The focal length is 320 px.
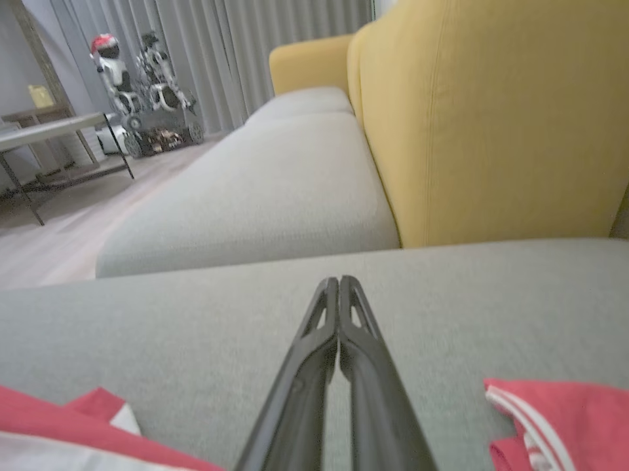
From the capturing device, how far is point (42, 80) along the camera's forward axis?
298.1 cm

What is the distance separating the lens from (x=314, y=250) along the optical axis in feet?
1.74

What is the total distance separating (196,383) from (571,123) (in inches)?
18.79

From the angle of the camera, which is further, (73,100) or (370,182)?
(73,100)

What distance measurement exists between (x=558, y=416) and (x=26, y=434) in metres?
0.27

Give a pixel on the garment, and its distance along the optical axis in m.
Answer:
(14,419), 0.156 m

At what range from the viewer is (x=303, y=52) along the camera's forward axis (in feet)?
8.38

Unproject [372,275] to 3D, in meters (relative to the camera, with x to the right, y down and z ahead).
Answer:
(0.060, 0.042, 0.330)

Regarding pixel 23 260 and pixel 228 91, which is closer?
pixel 23 260

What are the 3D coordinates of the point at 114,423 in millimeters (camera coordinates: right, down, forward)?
(-122, 115, 192)

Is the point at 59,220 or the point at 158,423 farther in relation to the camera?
the point at 59,220

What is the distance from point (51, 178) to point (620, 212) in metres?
3.33

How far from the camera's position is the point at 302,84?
2.66m

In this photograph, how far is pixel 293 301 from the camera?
0.31 meters

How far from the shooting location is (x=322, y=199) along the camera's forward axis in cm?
59.5

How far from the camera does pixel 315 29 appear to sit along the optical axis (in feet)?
10.59

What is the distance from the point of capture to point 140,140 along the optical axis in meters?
3.07

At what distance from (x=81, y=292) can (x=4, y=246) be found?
1798 millimetres
